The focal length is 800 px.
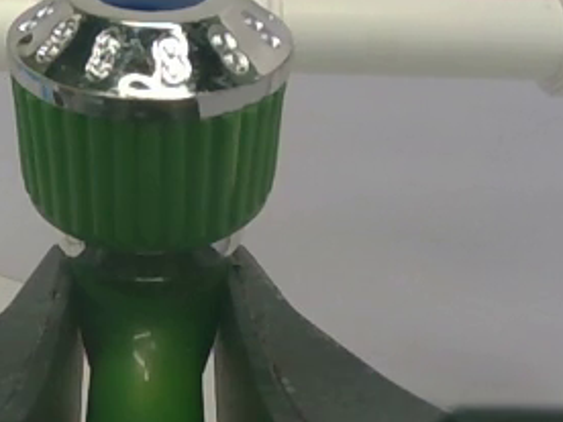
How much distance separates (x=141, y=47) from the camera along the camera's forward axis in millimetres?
93

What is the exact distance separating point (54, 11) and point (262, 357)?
5.0cm

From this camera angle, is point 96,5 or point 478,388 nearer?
point 96,5

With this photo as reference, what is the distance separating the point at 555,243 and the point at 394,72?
36.4 centimetres

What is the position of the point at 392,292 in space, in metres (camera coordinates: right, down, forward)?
(0.081, 0.060, 0.616)

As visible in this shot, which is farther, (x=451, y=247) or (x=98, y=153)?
(x=451, y=247)

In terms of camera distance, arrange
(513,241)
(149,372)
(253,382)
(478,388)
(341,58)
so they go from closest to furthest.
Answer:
(253,382)
(149,372)
(341,58)
(513,241)
(478,388)

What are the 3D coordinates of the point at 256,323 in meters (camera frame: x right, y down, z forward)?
(-0.004, 0.015, 0.105)

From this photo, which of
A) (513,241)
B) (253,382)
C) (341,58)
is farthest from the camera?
(513,241)

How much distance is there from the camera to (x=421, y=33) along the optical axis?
229 mm

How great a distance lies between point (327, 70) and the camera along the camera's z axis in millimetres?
234

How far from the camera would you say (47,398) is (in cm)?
8.5

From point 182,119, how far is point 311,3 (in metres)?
0.142

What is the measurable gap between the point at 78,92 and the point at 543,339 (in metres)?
0.558

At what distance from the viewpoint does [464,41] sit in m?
0.231

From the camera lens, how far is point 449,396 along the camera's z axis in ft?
2.110

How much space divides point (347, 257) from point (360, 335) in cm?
6.9

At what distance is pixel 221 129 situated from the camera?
0.313ft

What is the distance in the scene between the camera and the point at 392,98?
547mm

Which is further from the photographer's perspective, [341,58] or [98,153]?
[341,58]

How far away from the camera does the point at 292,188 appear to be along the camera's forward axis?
60.0cm

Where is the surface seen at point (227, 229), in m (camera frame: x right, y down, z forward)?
(-0.007, 0.002, 0.107)

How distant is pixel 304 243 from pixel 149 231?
1.703 feet
